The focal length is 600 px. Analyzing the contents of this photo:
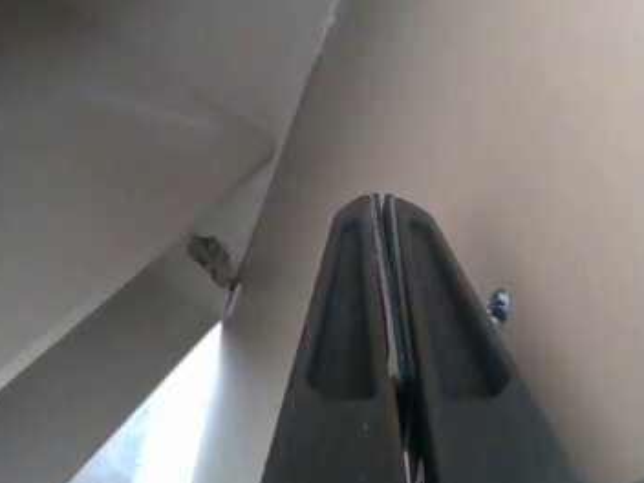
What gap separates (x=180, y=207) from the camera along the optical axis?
1.423ft

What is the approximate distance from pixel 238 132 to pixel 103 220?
15.2cm

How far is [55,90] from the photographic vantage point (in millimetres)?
463

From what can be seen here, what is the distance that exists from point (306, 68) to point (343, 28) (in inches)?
2.40

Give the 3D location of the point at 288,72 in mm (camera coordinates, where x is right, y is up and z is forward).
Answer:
(-26, 132, 467)

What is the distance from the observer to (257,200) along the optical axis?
0.56 meters

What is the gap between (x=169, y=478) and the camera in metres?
0.70

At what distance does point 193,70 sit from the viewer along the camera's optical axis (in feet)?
1.68

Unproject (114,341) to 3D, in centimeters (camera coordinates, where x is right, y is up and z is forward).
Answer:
(-21.8, -10.5, 63.1)

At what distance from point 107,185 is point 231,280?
0.715ft

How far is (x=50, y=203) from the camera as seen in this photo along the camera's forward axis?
396 millimetres

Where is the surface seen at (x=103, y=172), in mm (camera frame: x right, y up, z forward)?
(-156, 49, 429)

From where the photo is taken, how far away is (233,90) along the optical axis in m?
0.51

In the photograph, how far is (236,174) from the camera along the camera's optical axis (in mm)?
478

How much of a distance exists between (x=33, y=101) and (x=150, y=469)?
1.450 feet

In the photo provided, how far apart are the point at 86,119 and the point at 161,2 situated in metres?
0.12

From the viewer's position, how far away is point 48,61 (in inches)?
18.88

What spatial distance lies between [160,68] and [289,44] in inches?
5.45
